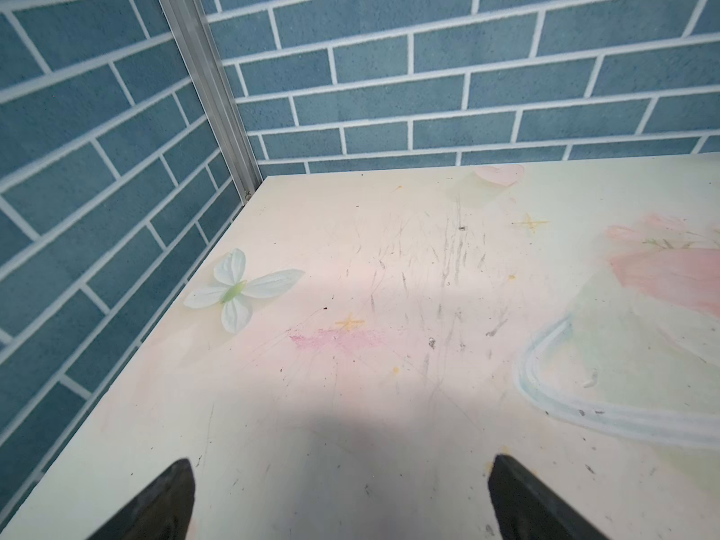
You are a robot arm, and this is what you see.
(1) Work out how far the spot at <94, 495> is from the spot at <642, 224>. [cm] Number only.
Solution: 46.6
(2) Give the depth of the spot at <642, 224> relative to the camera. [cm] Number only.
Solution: 28.8
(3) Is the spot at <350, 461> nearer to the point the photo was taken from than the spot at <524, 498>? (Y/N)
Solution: N
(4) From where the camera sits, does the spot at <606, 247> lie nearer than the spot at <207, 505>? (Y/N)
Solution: N
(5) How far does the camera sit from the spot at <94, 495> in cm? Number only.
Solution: 17.0
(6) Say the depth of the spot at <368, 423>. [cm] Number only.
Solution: 18.4
